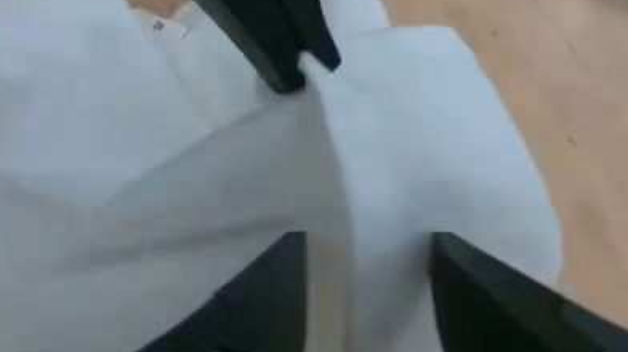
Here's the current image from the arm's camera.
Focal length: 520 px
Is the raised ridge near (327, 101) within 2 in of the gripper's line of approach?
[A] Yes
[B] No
[A]

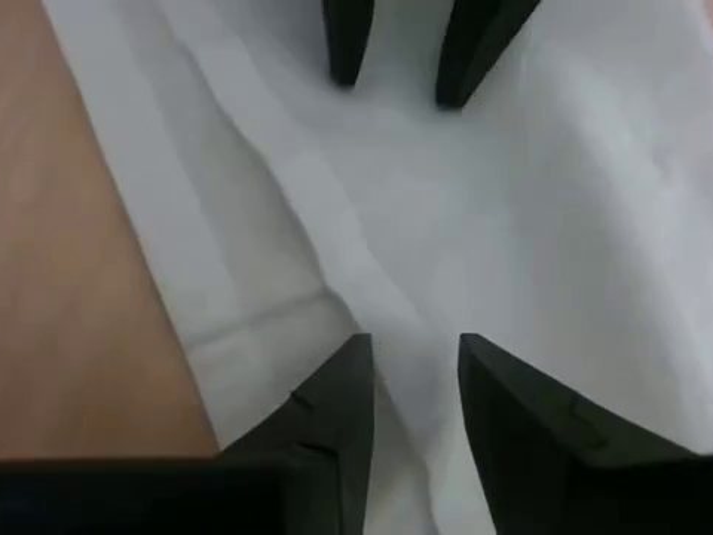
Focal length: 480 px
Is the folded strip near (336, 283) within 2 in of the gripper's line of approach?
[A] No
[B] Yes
[B]

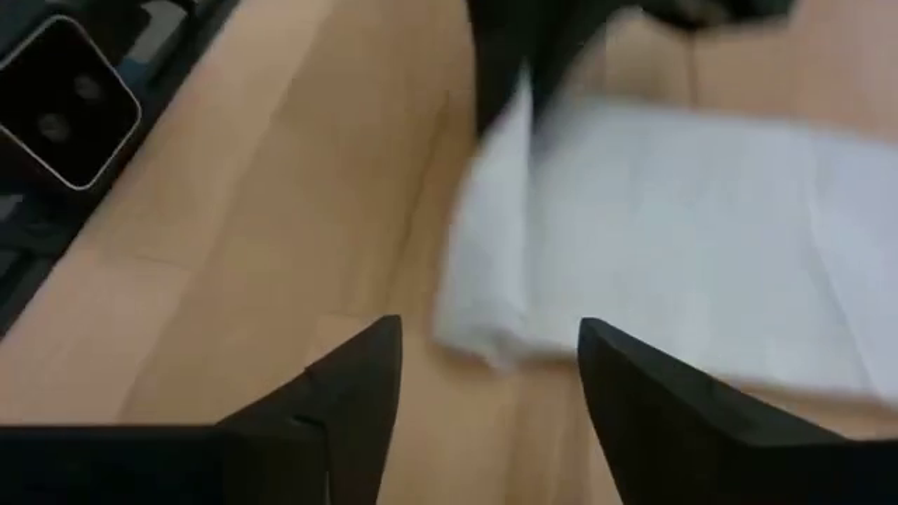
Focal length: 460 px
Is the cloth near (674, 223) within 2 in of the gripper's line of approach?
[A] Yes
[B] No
[B]

